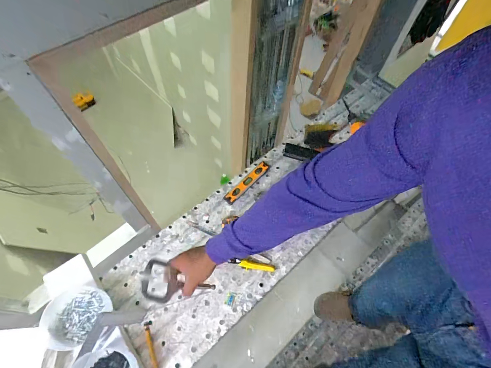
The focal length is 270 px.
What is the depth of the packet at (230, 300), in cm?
81.5
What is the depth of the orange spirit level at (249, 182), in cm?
101.0
